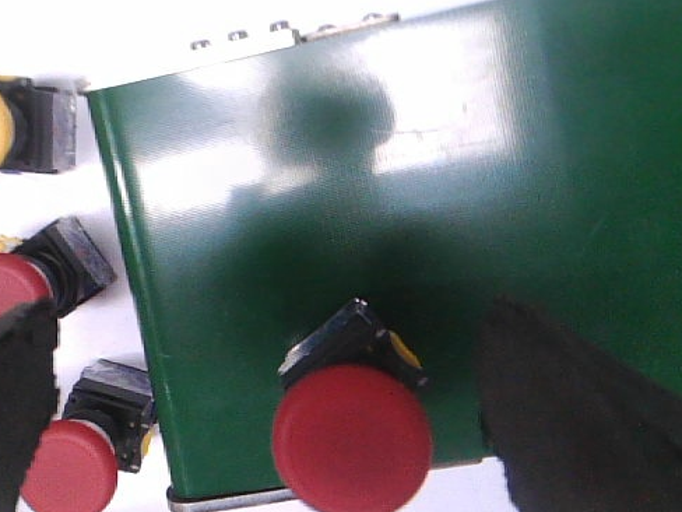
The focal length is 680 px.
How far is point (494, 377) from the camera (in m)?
0.108
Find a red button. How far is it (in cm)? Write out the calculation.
Pixel: (351, 431)
Opposite edges: (273, 442), (431, 442)
Apparent span = 431 - 273 = 158 px
True span: about 3.7 cm
Distance from the camera = focal length * true span / apparent span = 680 * 3.7 / 158 = 15.9 cm
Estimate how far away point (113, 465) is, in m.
0.243
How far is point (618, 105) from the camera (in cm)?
21.8
